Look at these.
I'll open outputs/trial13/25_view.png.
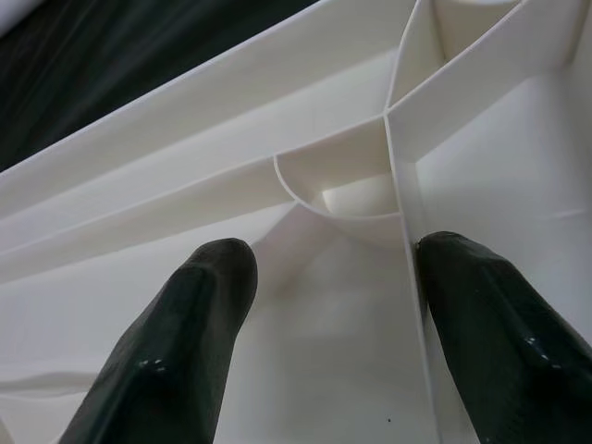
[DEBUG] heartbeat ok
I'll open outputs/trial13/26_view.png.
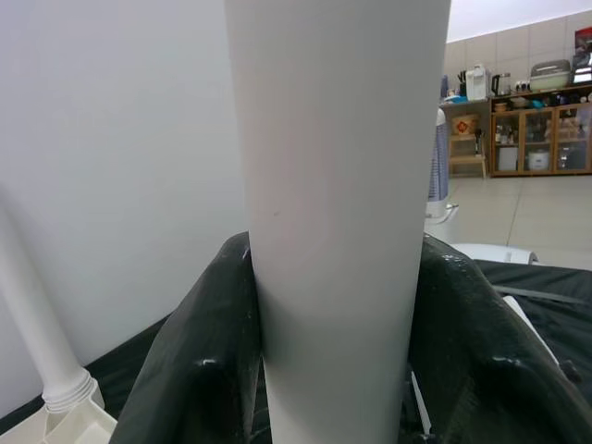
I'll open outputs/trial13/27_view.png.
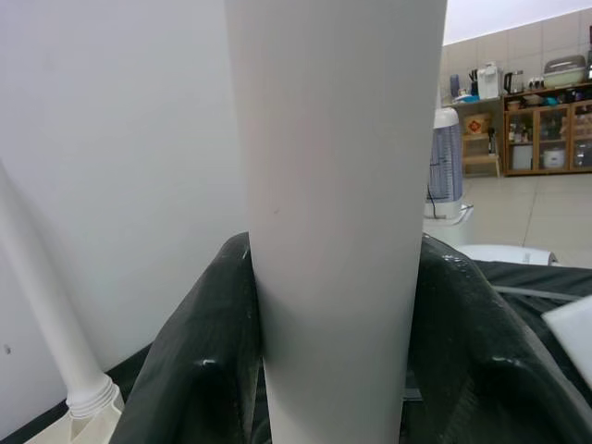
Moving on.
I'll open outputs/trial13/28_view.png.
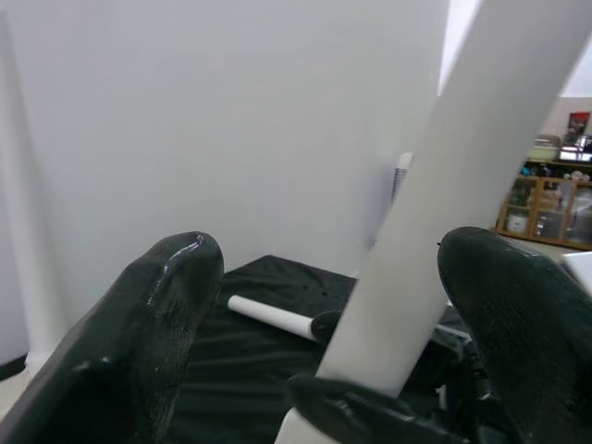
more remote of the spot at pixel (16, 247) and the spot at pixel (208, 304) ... spot at pixel (16, 247)
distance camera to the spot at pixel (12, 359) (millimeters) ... 465
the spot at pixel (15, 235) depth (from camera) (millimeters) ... 447
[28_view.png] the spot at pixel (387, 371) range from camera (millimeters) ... 155
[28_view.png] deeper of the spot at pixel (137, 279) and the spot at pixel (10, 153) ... spot at pixel (10, 153)
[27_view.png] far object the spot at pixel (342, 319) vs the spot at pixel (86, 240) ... spot at pixel (86, 240)
